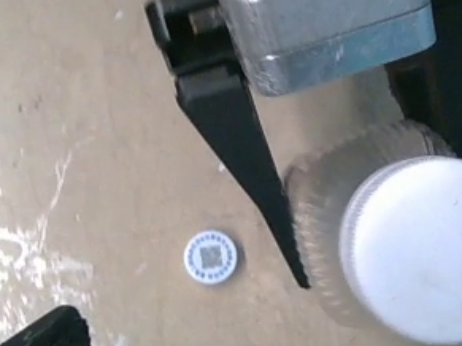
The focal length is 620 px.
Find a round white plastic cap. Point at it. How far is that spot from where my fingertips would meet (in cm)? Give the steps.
Where the fingertips would meet: at (314, 335), depth ≈ 9.6 cm
Round white plastic cap: at (211, 253), depth ≈ 34.5 cm
Forward = object depth − fingertip depth = 34.5 − 9.6 = 24.9 cm
Right of the fingertips ≈ -5.3 cm
Down from the fingertips ≈ 3.9 cm
Distance = √(forward² + right² + down²) = √(24.9² + (-5.3)² + 3.9²) = 25.8 cm
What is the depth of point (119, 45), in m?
0.381
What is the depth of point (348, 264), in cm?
13.2
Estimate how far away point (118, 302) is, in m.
0.336
